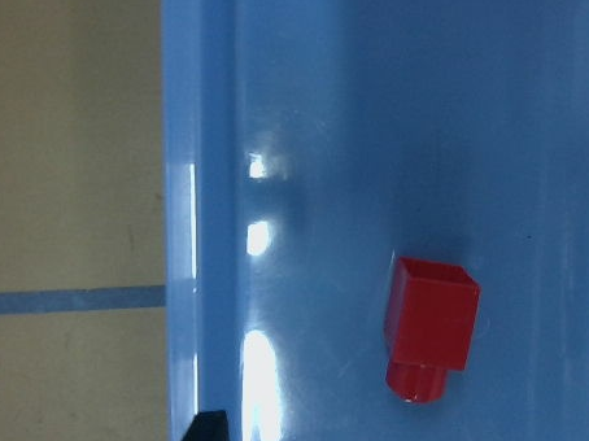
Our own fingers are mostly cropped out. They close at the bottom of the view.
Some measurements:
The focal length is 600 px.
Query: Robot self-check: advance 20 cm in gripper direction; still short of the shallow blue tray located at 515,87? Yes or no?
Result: no
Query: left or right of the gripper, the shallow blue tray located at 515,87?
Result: right
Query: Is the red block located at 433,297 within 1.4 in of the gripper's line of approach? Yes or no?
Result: yes
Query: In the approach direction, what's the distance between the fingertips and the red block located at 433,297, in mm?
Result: 87
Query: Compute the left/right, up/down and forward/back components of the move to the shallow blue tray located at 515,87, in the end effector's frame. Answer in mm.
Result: right by 55, then up by 97, then forward by 119
